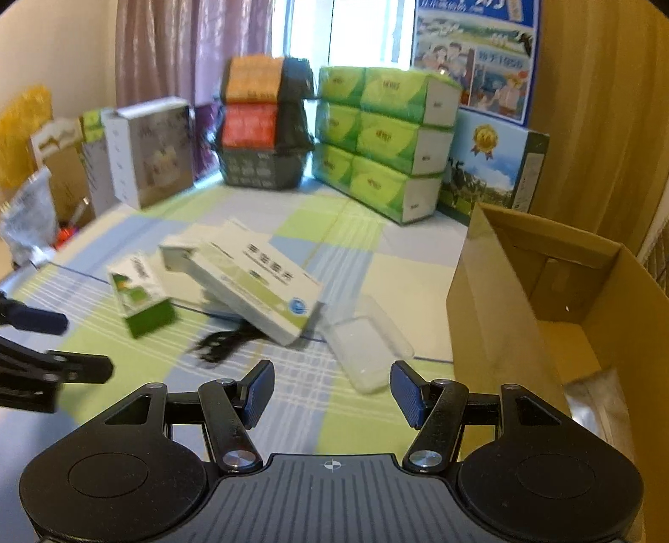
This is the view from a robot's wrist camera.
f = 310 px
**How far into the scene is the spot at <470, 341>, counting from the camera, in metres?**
Estimated at 0.245 metres.

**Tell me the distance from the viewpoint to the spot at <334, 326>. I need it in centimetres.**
Around 31.8 centimetres.

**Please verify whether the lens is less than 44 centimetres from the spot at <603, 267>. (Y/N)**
Y.

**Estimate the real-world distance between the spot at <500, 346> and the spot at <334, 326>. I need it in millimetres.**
It's about 174 millimetres.

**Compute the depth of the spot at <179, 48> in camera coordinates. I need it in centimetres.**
Its depth is about 117.0 centimetres.

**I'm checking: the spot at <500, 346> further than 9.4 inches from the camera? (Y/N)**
N.

